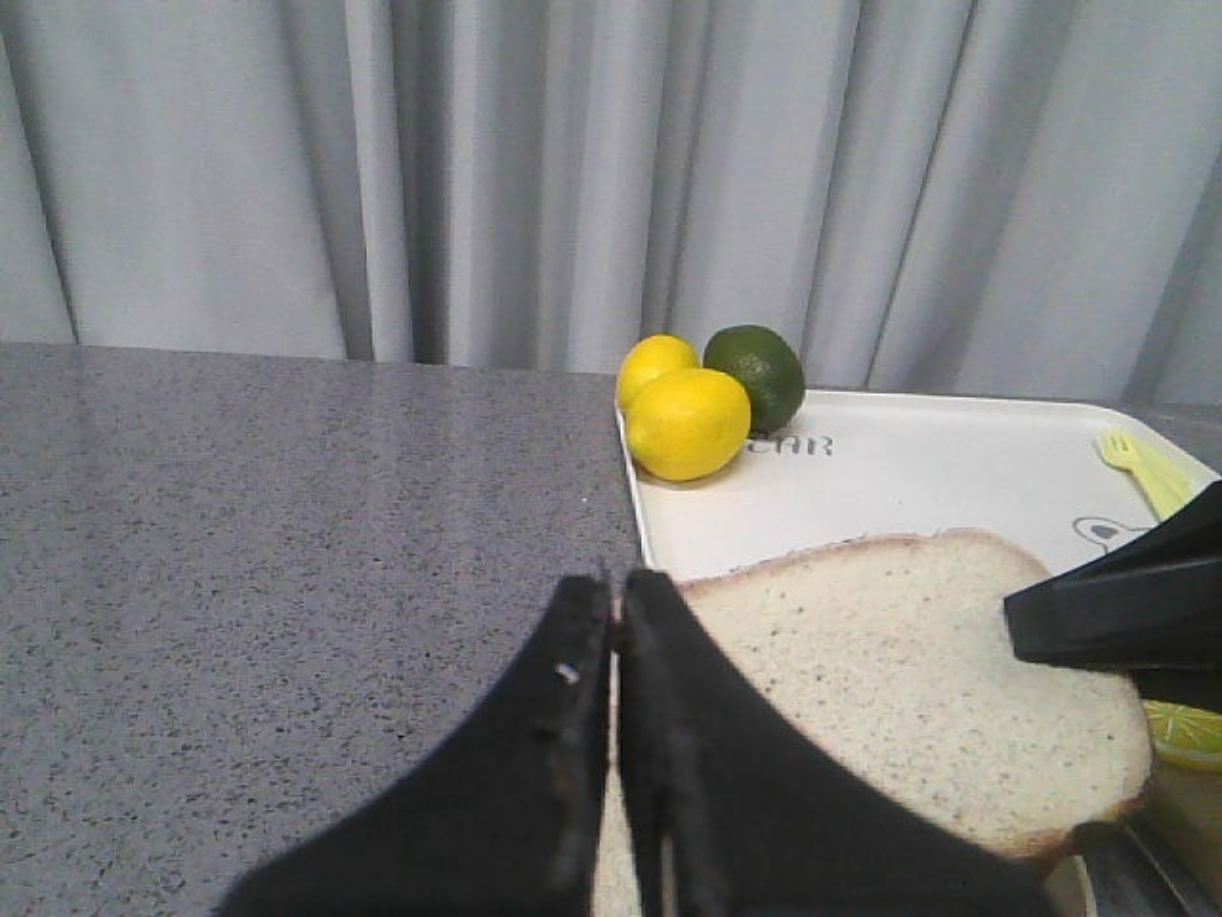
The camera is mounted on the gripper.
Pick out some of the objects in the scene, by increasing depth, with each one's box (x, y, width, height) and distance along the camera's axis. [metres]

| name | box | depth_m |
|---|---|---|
| yellow lemon | [624, 367, 126, 114] | 0.525 |
| yellow-green plastic fork | [1100, 428, 93, 92] | 0.578 |
| yellow lemon | [617, 334, 82, 77] | 0.601 |
| white tray | [624, 392, 594, 189] | 0.602 |
| gray curtain | [0, 0, 1222, 403] | 0.733 |

